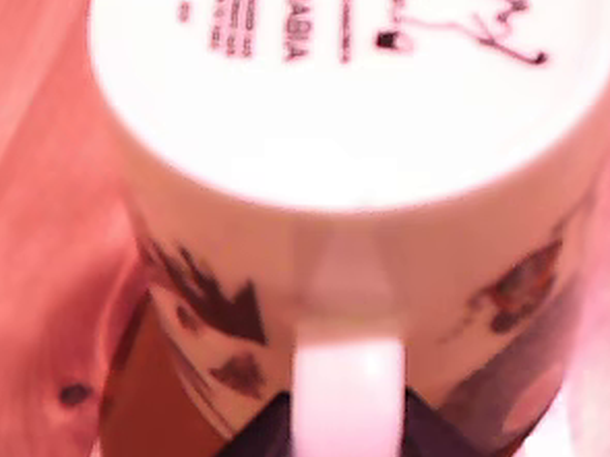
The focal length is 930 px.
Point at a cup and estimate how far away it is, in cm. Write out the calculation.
Position in the image: (354, 34)
Edge pixels: (150, 282), (600, 166)
Size in pixels = √((600 - 150)² + (282 - 166)²) = 465 px
True size ≈ 6.7 cm
Distance from the camera = focal length × true size / size in pixels = 930 × 6.7 / 465 = 13.4 cm
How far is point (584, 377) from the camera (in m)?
0.18
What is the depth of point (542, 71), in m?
0.12
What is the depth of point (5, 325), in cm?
19.8
